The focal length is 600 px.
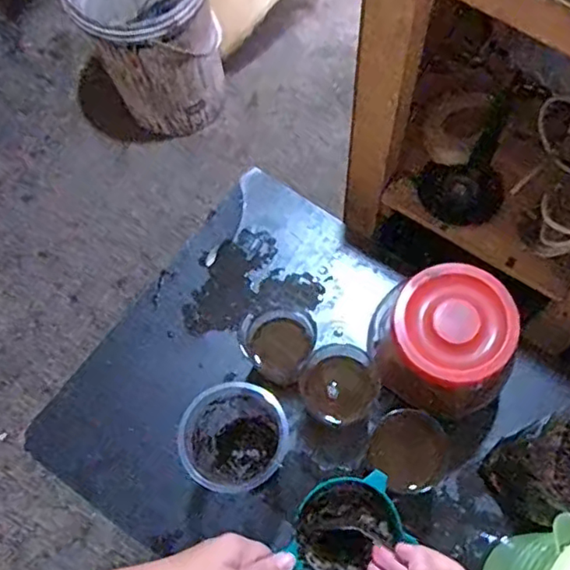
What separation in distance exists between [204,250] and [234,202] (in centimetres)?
6.6

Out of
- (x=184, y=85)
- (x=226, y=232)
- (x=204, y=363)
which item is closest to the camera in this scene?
(x=204, y=363)

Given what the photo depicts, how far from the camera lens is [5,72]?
1.732 metres

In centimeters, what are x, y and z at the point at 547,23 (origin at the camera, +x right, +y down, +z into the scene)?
(17.5, -17.2, 40.8)

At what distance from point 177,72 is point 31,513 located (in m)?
1.039

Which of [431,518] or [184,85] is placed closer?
[431,518]

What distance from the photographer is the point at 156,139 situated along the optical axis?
161.9 cm

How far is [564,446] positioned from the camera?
516 millimetres

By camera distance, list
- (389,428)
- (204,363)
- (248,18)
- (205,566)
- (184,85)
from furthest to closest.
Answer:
(248,18)
(184,85)
(204,363)
(389,428)
(205,566)

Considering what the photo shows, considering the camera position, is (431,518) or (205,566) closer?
(205,566)

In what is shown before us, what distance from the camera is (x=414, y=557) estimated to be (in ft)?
1.213

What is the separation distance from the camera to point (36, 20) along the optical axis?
1811mm

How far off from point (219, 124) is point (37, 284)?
617mm

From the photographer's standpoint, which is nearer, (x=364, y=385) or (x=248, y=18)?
(x=364, y=385)

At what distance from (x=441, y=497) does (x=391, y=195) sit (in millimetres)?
351

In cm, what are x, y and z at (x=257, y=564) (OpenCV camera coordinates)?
(-2.0, 20.7, 42.3)

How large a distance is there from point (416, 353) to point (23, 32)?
1.716 meters

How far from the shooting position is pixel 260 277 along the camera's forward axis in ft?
2.185

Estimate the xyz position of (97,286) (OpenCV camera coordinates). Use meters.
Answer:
(-0.466, 0.012, 1.537)

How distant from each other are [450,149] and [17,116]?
1.367 meters

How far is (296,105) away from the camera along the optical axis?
161.1 cm

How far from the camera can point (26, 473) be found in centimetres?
134.7

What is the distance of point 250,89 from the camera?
1.657 metres
